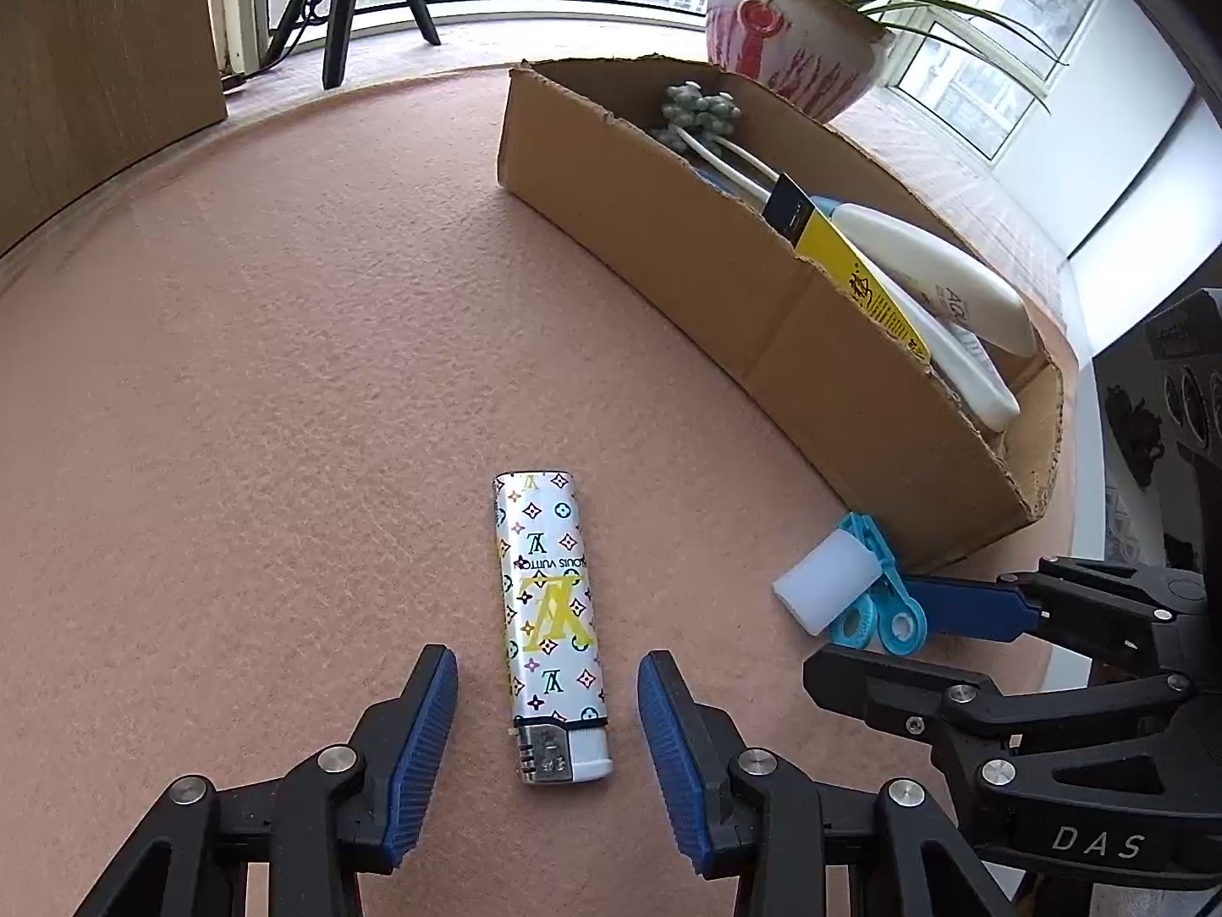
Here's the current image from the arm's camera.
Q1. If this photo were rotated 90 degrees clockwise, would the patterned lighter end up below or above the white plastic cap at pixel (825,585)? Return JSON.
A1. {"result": "above"}

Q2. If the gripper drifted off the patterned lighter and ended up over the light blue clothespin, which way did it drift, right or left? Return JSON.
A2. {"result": "right"}

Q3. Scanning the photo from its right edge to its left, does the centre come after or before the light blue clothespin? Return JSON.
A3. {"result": "after"}

